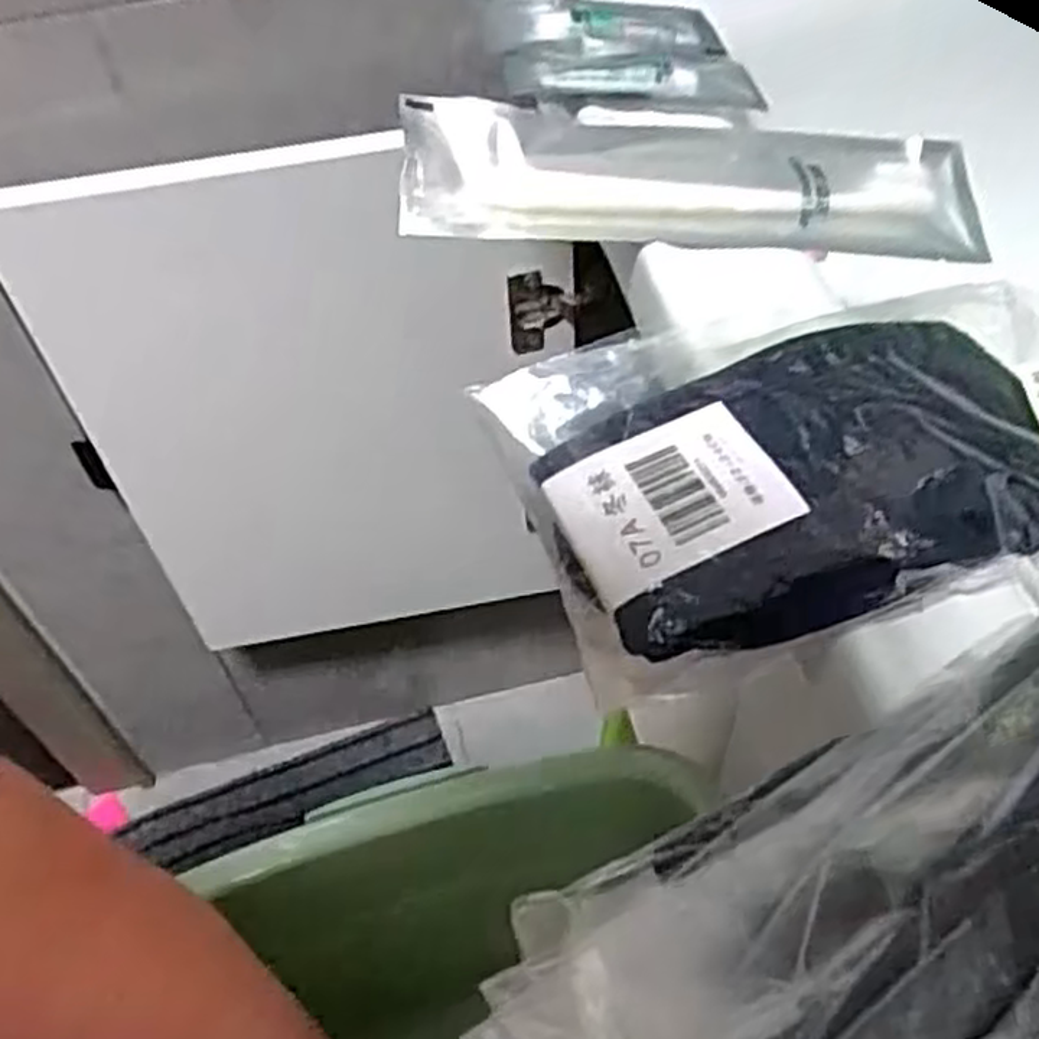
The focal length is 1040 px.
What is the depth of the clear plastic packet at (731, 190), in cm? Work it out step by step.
Endpoints: (401, 164), (973, 190)
True size: about 20.7 cm
Size in pixels = sqrt((973 - 401)^2 + (190 - 164)^2) = 573 px
Depth = focal length * true size / size in pixels = 1040 * 20.7 / 573 = 37.6 cm
